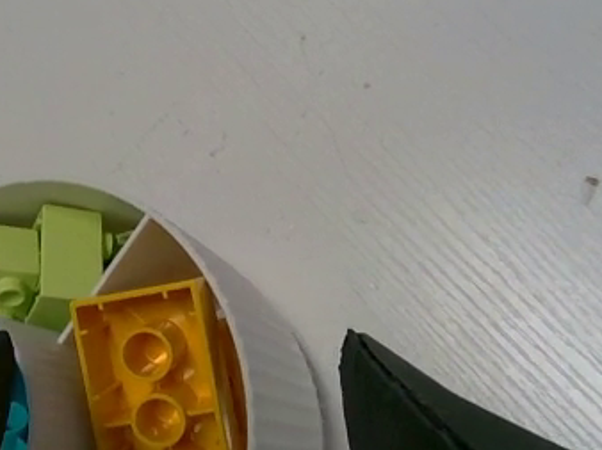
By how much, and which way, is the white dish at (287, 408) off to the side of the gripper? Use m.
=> 0.028 m to the right
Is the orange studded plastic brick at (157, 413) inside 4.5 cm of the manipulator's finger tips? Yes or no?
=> Yes
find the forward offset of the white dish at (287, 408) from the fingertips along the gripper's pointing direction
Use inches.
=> Approximately 0.3 in
